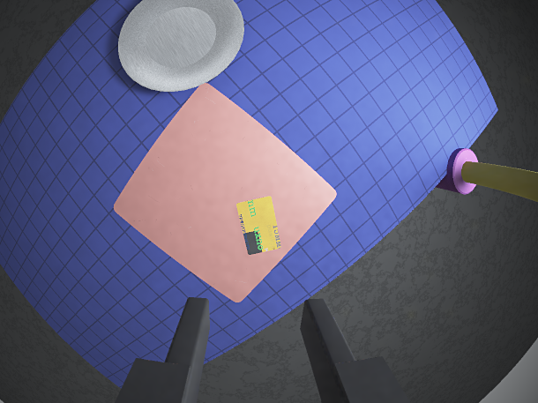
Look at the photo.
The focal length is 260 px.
the card forward distance from tips along the approach axis: 25.0 centimeters
the spot at pixel (65,265) forward distance from tips along the approach axis: 24.8 centimeters
the plate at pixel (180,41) forward distance from tips along the approach axis: 24.5 centimeters
the spot at pixel (262,266) forward distance from tips along the approach axis: 25.2 centimeters
the spot at pixel (267,52) forward distance from tips along the approach axis: 25.1 centimeters
